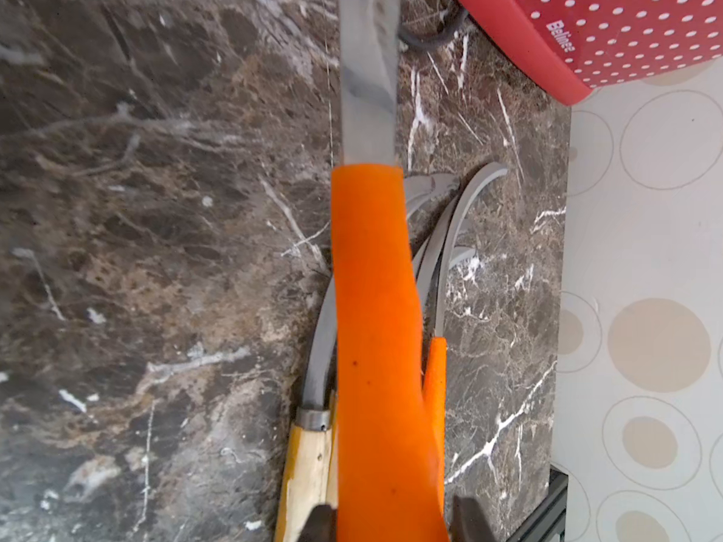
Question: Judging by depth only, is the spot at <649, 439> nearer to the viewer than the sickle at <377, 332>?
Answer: no

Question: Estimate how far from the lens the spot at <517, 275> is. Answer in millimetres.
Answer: 384 millimetres

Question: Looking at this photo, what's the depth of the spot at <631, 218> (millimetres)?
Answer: 476 millimetres

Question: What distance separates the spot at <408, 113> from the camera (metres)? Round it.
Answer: 0.26 metres

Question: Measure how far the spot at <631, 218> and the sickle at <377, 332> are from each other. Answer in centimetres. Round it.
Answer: 52 centimetres

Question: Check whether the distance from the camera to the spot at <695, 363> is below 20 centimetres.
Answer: no

